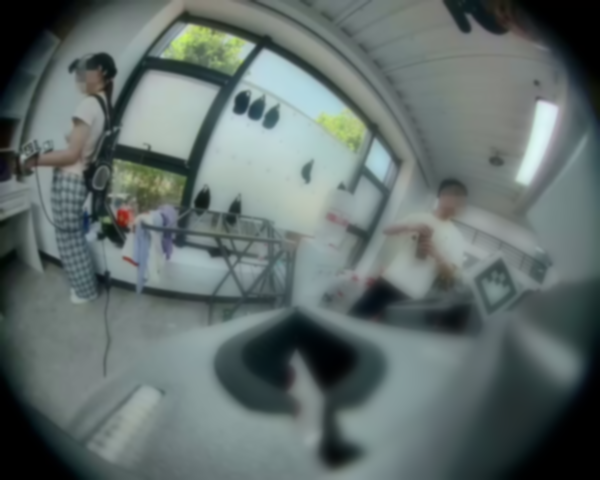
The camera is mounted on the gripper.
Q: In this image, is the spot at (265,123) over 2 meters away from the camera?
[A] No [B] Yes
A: [A]
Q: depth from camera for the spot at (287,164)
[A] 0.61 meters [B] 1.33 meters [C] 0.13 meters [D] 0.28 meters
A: [B]
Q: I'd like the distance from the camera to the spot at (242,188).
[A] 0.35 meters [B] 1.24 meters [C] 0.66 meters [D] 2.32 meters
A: [B]
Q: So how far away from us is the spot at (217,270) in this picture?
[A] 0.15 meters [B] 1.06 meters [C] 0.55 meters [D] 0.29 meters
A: [B]
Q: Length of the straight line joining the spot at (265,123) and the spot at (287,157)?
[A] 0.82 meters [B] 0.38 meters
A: [B]
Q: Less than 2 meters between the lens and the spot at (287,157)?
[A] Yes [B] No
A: [A]
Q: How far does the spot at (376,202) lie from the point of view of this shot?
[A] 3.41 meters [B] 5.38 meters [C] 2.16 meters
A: [C]
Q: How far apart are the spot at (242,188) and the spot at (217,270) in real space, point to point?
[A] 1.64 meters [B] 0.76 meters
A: [B]
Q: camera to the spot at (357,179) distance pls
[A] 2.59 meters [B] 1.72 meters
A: [B]
